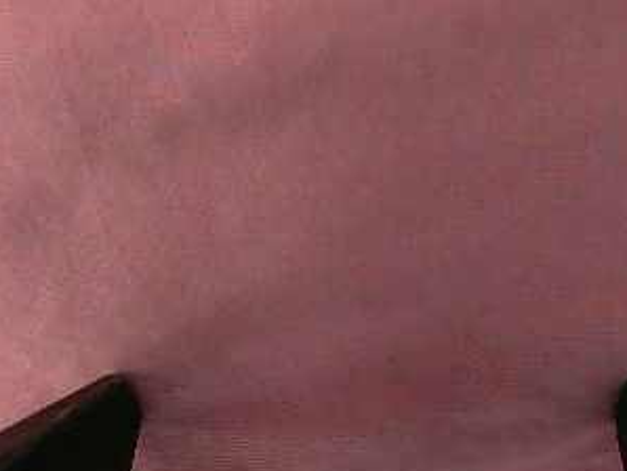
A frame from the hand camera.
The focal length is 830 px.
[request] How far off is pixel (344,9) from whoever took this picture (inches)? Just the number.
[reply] 4.7
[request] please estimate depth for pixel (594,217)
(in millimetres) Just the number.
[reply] 129
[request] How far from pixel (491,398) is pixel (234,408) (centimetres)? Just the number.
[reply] 4.6
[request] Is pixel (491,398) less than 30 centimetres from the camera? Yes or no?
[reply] Yes
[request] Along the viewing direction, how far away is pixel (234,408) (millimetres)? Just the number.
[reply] 150
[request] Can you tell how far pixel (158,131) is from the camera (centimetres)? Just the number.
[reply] 13.1
